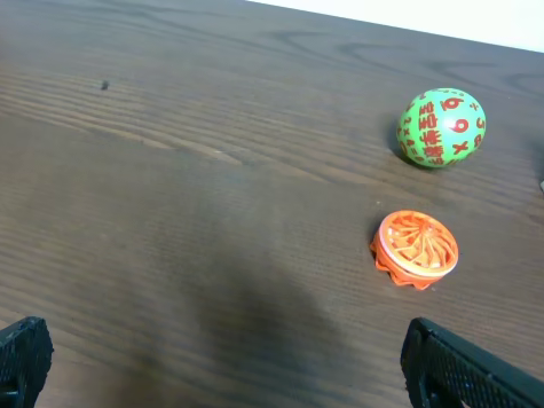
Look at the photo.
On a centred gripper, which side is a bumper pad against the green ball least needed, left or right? Left
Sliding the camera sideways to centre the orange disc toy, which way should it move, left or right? Right
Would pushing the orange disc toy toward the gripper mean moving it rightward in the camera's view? No
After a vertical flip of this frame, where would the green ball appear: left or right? Right
